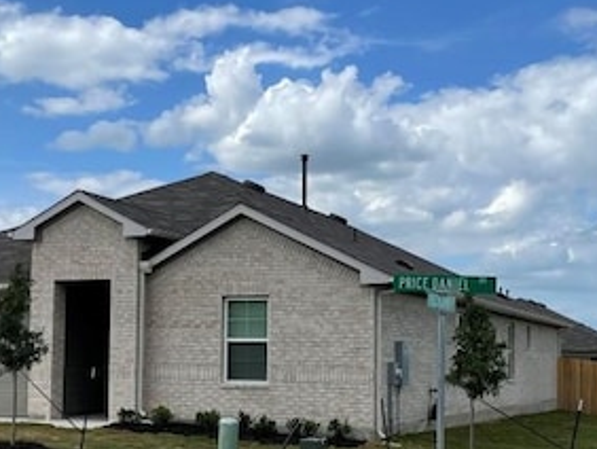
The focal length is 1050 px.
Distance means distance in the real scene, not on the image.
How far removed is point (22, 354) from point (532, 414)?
18417 mm

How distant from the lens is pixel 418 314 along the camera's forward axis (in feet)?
66.8

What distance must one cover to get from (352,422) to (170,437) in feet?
10.4

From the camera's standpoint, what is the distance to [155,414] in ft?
62.2

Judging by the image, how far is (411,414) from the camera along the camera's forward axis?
64.8ft

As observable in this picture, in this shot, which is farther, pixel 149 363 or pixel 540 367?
pixel 540 367

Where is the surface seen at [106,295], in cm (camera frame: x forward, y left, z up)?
(2203, 407, -151)

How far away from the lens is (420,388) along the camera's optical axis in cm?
2035

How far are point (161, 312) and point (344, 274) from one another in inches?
145

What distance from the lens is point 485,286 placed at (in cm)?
997

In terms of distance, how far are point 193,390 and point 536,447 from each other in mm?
6420

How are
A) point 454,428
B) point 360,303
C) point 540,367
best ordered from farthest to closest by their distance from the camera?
point 540,367 > point 454,428 > point 360,303

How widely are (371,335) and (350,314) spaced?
540 mm

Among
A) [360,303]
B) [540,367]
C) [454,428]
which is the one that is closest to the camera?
[360,303]

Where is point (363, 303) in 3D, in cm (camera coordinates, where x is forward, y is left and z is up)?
(1825, -112, -139)

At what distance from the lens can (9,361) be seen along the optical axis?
1541 centimetres

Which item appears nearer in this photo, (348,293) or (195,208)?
(348,293)

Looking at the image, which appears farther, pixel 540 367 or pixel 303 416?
pixel 540 367

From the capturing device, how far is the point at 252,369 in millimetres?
18981

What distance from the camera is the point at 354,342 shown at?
1822 cm

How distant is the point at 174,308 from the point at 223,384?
1775 millimetres

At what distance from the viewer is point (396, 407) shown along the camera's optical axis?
61.7ft

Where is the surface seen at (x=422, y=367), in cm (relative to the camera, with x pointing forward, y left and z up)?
(2060, -244, -283)
